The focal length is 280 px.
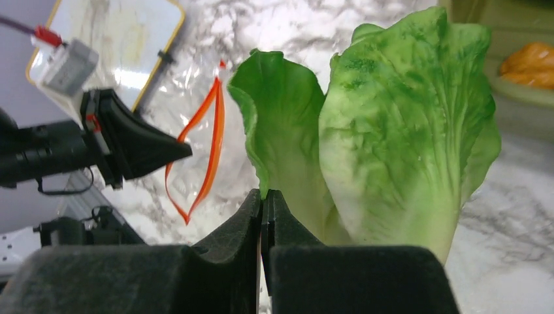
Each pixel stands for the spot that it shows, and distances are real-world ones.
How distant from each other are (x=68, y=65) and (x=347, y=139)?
0.813ft

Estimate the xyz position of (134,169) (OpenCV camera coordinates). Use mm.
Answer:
(-174, 12, 338)

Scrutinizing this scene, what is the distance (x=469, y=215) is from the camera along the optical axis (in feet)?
1.005

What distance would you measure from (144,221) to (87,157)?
310mm

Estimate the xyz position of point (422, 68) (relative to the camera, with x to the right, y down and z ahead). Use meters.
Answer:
(0.081, -0.051, 0.158)

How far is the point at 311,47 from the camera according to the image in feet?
1.446

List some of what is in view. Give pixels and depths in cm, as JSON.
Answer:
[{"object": "lettuce", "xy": [406, 131], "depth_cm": 15.5}]

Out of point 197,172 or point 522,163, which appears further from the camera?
point 197,172

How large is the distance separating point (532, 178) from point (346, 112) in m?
0.261

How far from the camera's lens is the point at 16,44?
563 mm

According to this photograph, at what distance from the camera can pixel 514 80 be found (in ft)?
0.912

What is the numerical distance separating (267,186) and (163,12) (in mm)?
572

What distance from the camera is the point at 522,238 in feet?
0.922

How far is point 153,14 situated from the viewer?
0.563 metres

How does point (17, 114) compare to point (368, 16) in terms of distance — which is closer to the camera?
point (368, 16)

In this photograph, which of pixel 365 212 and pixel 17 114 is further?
pixel 17 114

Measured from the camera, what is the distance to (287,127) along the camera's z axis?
0.555 ft

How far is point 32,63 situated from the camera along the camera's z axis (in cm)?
56.5
